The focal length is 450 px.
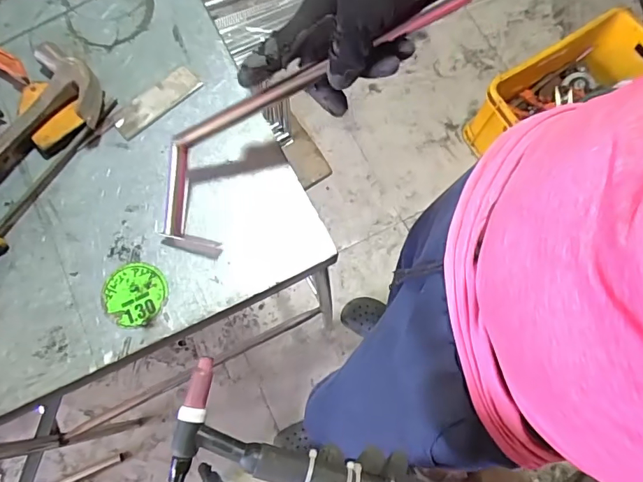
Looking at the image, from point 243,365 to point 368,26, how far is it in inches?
42.80

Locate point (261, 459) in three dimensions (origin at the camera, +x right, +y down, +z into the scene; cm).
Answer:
(-5.0, 18.0, 37.4)

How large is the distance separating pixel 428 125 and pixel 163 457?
4.255 ft

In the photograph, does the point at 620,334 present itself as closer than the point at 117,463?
Yes

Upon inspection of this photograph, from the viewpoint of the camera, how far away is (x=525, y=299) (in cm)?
30.1

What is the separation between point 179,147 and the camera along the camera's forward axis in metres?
0.45

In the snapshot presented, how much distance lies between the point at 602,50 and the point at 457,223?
145.4 centimetres

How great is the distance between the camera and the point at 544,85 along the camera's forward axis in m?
1.49

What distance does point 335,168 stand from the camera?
1472 millimetres

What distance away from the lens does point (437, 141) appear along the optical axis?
5.014ft

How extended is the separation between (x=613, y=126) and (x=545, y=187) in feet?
0.18

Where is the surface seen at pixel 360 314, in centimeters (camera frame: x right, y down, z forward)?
(11.1, 21.1, 129.9)

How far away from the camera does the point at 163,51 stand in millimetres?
550

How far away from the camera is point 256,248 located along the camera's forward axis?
1.601ft

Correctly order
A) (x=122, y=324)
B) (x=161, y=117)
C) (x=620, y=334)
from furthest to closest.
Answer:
(x=161, y=117)
(x=122, y=324)
(x=620, y=334)

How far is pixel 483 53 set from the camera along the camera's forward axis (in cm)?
164.5

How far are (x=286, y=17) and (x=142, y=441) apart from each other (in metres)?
1.45

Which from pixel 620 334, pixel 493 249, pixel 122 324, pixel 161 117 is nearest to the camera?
pixel 620 334

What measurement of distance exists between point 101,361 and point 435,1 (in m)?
0.46

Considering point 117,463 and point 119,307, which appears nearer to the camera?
point 119,307

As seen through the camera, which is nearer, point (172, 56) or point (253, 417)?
point (172, 56)

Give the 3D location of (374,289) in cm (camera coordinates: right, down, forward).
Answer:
(16.1, 14.8, 138.7)

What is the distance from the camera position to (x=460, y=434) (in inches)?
17.34
